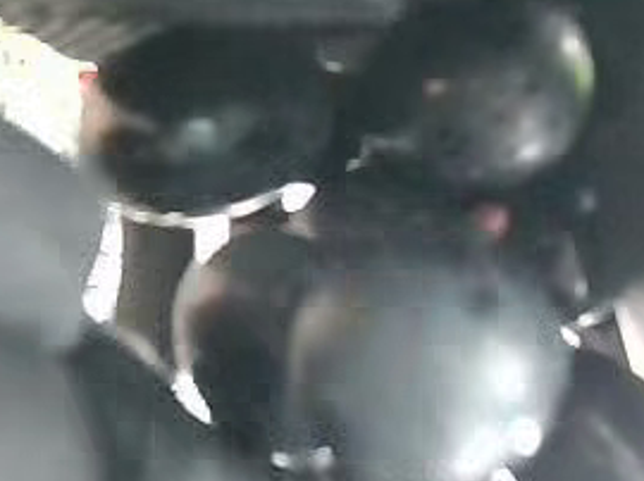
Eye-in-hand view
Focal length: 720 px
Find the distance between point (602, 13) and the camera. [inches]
3.1 inches, roughly.
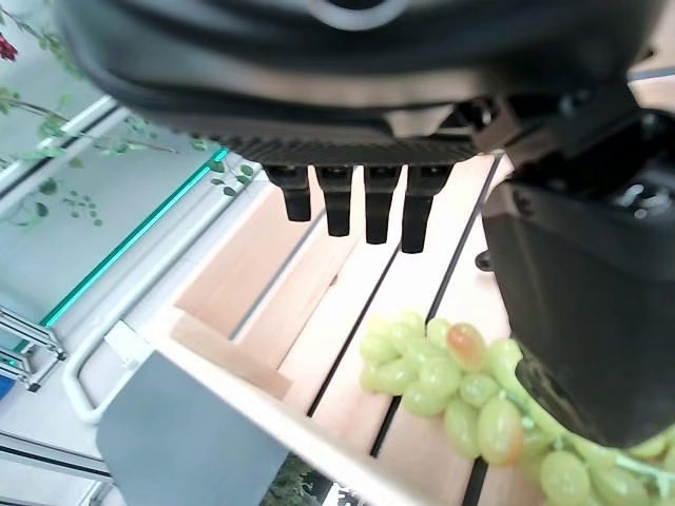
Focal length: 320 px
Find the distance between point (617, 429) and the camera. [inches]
3.3 inches, roughly.
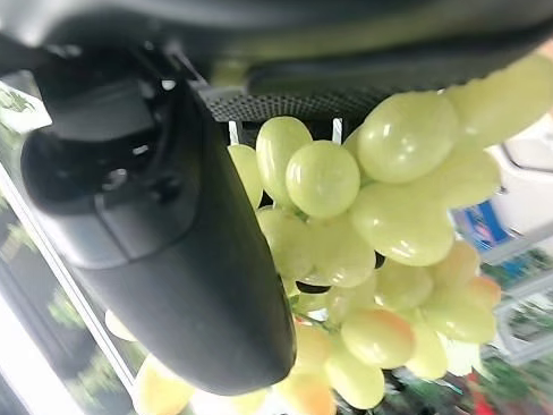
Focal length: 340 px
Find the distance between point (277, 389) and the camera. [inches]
5.1 inches, roughly.
